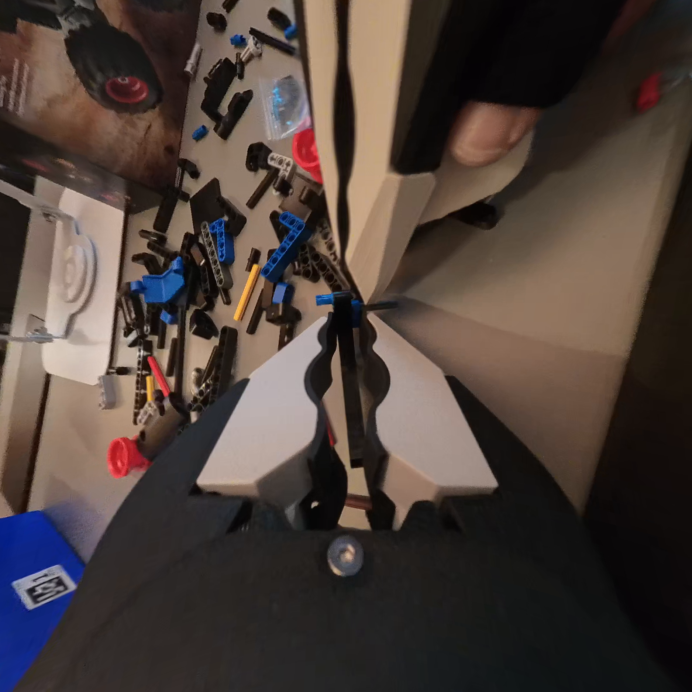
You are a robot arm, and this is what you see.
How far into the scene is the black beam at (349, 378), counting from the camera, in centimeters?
13.9 cm

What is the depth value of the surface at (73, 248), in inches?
12.7 in

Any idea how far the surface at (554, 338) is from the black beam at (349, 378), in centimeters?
8.5 cm

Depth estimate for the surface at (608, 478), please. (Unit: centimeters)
9.8 cm

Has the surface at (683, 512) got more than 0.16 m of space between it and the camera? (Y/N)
N

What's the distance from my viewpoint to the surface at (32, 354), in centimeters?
39.3 cm

